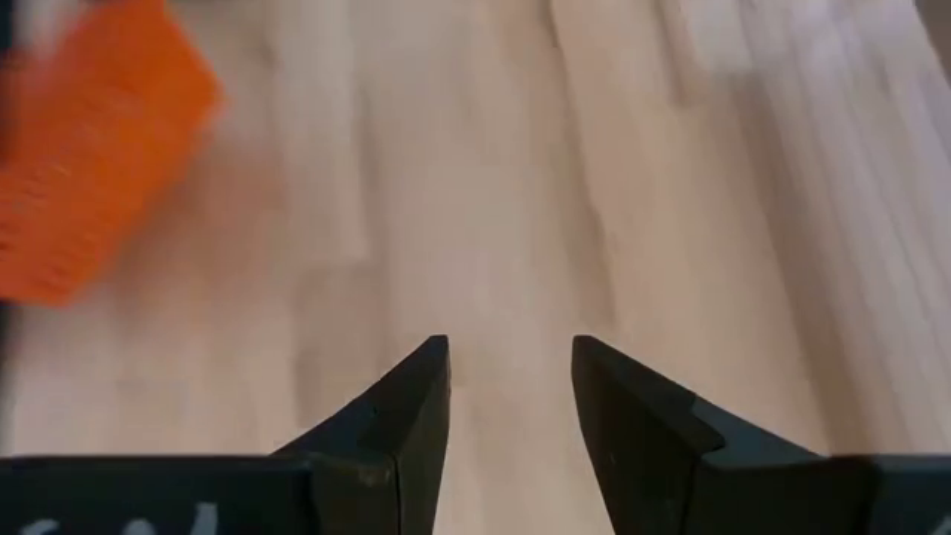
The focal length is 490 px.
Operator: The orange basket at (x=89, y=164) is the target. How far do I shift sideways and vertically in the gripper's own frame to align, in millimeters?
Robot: left: 198 mm, up: 22 mm
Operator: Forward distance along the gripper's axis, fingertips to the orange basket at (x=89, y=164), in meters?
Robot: 0.142 m
